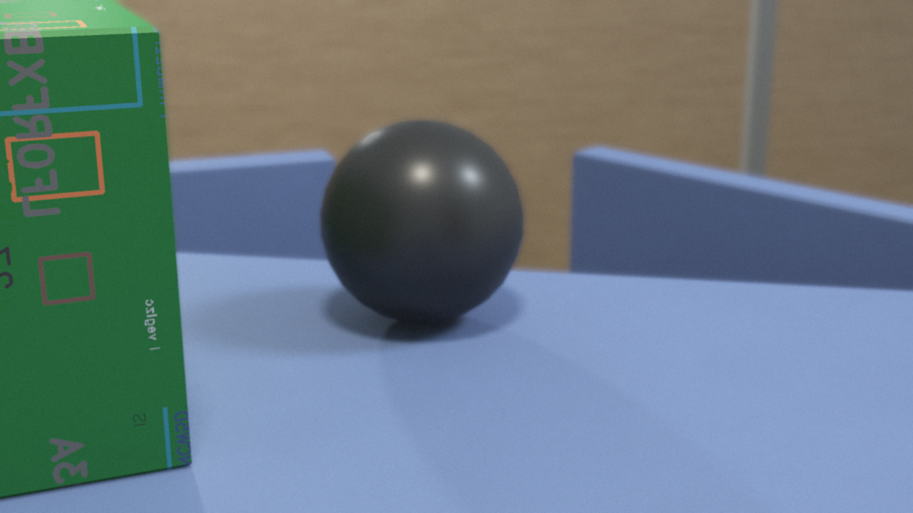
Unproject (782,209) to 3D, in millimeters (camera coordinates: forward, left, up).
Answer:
(362, -99, 14)

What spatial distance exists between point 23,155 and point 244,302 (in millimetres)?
103

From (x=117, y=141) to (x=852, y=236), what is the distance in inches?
9.46

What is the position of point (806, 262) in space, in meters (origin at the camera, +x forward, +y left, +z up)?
(0.359, -0.106, -0.002)

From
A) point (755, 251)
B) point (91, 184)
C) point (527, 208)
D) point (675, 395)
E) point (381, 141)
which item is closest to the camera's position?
point (91, 184)

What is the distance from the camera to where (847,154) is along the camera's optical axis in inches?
178.10

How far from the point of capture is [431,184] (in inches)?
9.04

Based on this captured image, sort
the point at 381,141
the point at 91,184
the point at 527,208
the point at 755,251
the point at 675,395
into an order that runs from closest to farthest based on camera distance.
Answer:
the point at 91,184
the point at 675,395
the point at 381,141
the point at 755,251
the point at 527,208

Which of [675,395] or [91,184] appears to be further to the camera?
[675,395]

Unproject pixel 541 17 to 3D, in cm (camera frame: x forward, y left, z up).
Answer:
(420.4, -30.2, 84.7)

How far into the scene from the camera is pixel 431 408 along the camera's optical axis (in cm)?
21.1

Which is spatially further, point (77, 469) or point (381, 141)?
point (381, 141)

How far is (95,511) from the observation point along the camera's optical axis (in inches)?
6.93

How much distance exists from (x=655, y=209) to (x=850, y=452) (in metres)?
0.210

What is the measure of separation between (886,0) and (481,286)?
14.837ft

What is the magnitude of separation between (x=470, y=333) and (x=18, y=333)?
10.0 cm

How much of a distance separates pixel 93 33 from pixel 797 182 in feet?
15.004

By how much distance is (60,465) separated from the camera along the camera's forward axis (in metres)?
0.181

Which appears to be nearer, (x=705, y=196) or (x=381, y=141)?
(x=381, y=141)

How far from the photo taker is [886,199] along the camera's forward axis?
460.3cm

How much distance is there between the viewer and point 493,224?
234 millimetres

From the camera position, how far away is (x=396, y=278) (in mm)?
233

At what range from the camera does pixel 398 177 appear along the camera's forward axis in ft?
0.757
